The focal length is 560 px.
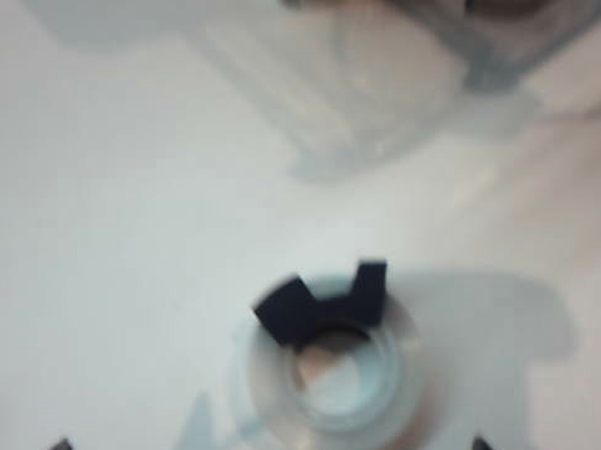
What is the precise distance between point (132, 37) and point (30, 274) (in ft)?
0.349

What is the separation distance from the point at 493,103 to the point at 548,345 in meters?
0.090

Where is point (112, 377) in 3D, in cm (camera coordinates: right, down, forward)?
(-5.6, 4.5, 17.0)

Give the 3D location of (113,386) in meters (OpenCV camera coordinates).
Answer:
(-0.055, 0.048, 0.168)

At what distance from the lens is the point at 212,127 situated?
0.211 m

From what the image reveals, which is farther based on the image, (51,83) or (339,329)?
(51,83)

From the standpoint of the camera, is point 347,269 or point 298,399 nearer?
point 298,399

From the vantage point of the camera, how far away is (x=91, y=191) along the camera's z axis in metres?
0.203

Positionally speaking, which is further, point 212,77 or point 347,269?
point 212,77

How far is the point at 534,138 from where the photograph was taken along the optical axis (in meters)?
0.196

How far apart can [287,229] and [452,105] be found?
0.077 metres

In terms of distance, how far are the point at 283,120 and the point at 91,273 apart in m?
0.085

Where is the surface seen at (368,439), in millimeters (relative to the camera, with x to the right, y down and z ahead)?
(19, 59, 154)

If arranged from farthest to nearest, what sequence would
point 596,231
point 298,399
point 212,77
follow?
point 212,77
point 596,231
point 298,399

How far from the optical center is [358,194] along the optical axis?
19.2 cm

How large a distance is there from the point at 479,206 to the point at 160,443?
12.2 cm

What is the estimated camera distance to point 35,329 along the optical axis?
0.589 ft

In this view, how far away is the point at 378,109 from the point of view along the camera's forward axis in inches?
8.19

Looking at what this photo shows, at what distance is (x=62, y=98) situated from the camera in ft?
0.735

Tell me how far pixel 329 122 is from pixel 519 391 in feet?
0.366

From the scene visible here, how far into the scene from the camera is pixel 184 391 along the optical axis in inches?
6.52

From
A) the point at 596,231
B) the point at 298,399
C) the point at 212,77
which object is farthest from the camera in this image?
the point at 212,77

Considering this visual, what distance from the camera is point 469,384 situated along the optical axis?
158 millimetres
